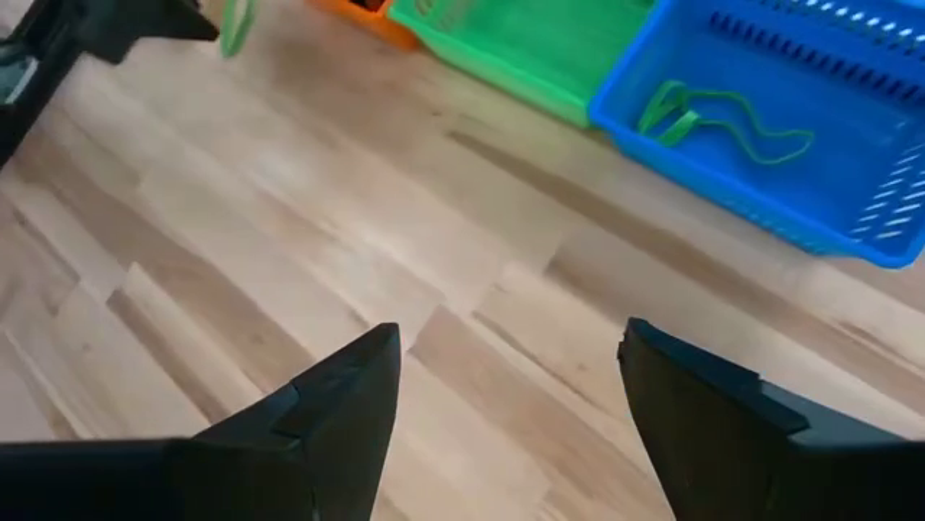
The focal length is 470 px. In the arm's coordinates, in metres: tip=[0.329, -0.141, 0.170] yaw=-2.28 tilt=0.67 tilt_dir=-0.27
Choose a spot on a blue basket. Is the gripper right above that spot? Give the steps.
Blue basket: pixel (820, 58)
Where the gripper would land: (587, 363)
Gap right in the picture ≈ 0.134 m
Gap up in the picture ≈ 0.160 m
Picture right, in the arm's axes = (cos(yaw), sin(yaw)) = (cos(-2.28), sin(-2.28)) = (-0.651, -0.759)
Picture up, in the arm's axes = (-sin(yaw), cos(yaw)) = (0.759, -0.651)
Move = gap right × picture right + gap up × picture up = 0.134 × (-0.651, -0.759) + 0.160 × (0.759, -0.651) = (0.034, -0.206) m
New position = tip + move = (0.329, -0.141) + (0.034, -0.206) = (0.363, -0.347) m
Distance to move = √(0.034² + (-0.206)²) = 0.209 m
Lined up (within 0.02 m)? 0.209 ≥ 0.02, so no
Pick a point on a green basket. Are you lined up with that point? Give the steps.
Green basket: pixel (541, 45)
Where the gripper would land: (587, 363)
Gap right in the picture ≈ -0.018 m
Gap up in the picture ≈ 0.210 m
Picture right, in the arm's axes = (cos(yaw), sin(yaw)) = (cos(-2.28), sin(-2.28)) = (-0.651, -0.759)
Picture up, in the arm's axes = (-sin(yaw), cos(yaw)) = (0.759, -0.651)
Move = gap right × picture right + gap up × picture up = -0.018 × (-0.651, -0.759) + 0.210 × (0.759, -0.651) = (0.171, -0.123) m
New position = tip + move = (0.329, -0.141) + (0.171, -0.123) = (0.500, -0.264) m
Distance to move = √(0.171² + (-0.123)²) = 0.211 m
Lined up (within 0.02 m)? 0.211 ≥ 0.02, so no
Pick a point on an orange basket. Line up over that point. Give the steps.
Orange basket: pixel (380, 26)
Where the gripper would land: (587, 363)
Gap right in the picture ≈ -0.118 m
Gap up in the picture ≈ 0.218 m
Picture right, in the arm's axes = (cos(yaw), sin(yaw)) = (cos(-2.28), sin(-2.28)) = (-0.651, -0.759)
Picture up, in the arm's axes = (-sin(yaw), cos(yaw)) = (0.759, -0.651)
Move = gap right × picture right + gap up × picture up = -0.118 × (-0.651, -0.759) + 0.218 × (0.759, -0.651) = (0.242, -0.052) m
New position = tip + move = (0.329, -0.141) + (0.242, -0.052) = (0.571, -0.193) m
Distance to move = √(0.242² + (-0.052)²) = 0.248 m
Lined up to begin with (within 0.02 m)? 0.248 ≥ 0.02, so no
